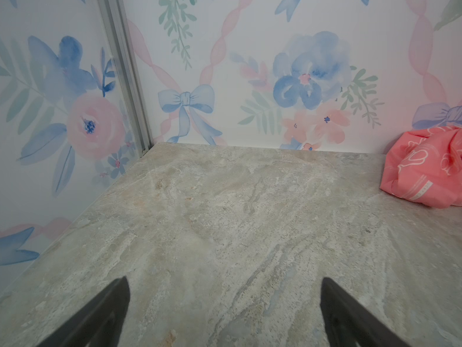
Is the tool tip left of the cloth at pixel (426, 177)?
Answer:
yes
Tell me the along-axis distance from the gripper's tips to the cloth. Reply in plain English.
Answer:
18.5 centimetres from the fingertips.
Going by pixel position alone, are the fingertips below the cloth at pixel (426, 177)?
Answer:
Yes.
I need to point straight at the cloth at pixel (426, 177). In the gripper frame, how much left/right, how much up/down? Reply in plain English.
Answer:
You'd move 29.2 centimetres right and 4.0 centimetres down.
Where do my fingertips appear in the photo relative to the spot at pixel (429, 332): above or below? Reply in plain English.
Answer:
In the photo, the fingertips are above the spot at pixel (429, 332).
